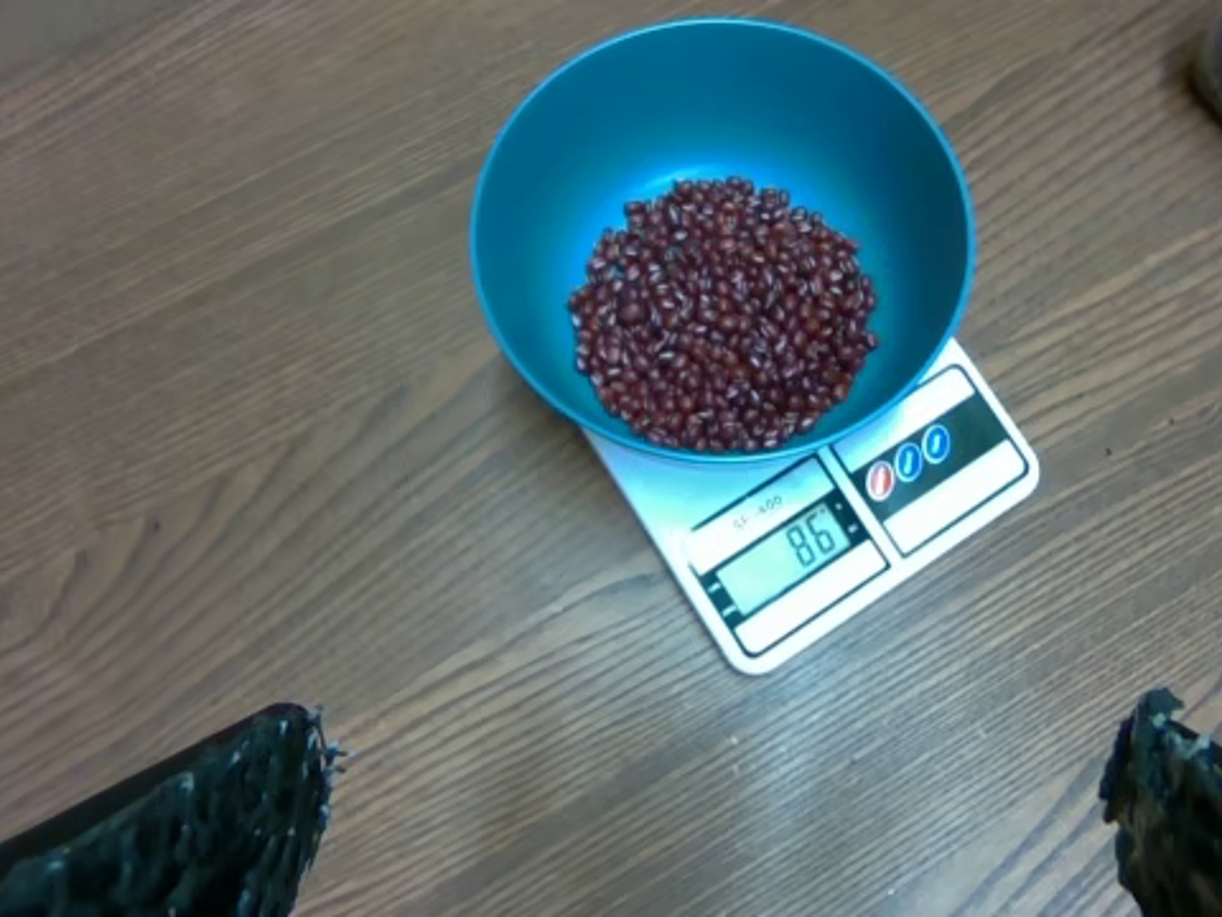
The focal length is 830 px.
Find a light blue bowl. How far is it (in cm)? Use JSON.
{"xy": [706, 98], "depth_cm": 32.4}
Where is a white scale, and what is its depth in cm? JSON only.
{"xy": [790, 536], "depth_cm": 33.1}
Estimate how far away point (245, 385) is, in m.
0.365
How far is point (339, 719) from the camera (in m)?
0.325
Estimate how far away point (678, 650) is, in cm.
33.5
